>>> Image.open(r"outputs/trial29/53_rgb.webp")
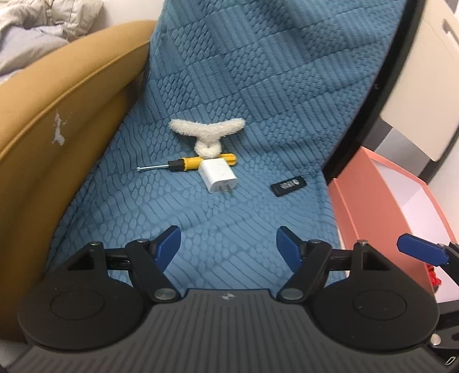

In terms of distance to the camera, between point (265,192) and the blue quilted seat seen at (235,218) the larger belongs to point (265,192).
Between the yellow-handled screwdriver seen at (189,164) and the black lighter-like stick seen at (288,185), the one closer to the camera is the yellow-handled screwdriver.
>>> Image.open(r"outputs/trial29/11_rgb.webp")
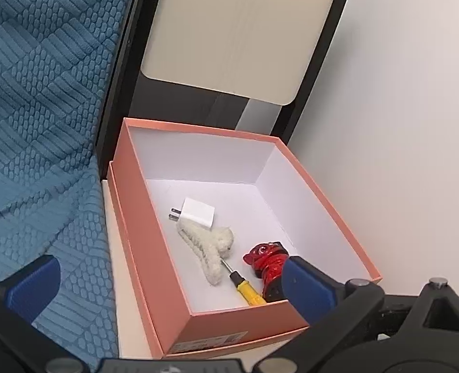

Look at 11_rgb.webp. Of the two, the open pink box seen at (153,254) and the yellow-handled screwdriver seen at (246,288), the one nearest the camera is the open pink box.
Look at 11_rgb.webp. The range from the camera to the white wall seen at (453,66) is 20.3 inches.
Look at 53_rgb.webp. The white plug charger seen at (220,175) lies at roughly 11.9 inches from the camera.
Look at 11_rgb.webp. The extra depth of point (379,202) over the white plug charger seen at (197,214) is 3.9 inches.
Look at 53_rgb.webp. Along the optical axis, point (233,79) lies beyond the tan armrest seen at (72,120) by 5.8 inches.
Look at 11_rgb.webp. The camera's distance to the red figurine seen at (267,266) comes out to 20.2 inches.
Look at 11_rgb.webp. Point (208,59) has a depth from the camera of 21.5 inches.
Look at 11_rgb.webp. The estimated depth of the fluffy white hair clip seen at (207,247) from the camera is 20.3 inches.
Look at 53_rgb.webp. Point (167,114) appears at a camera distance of 12.5 inches.
